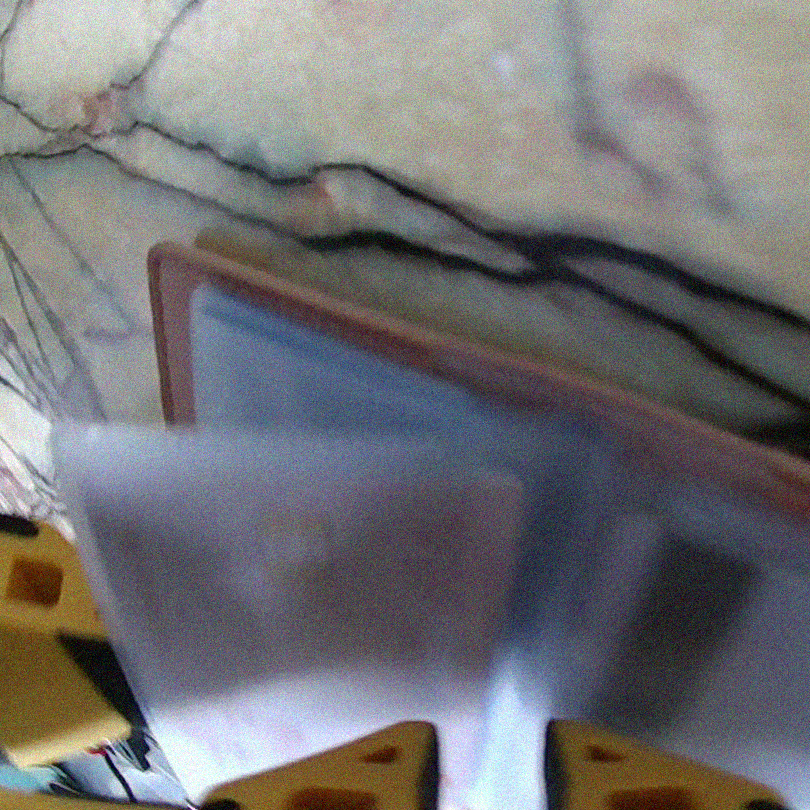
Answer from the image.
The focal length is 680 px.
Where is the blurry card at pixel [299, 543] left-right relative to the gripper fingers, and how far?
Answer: Probably 2.7 cm left.
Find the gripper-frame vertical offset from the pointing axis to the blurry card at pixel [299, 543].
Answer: Jog 2.8 cm up.
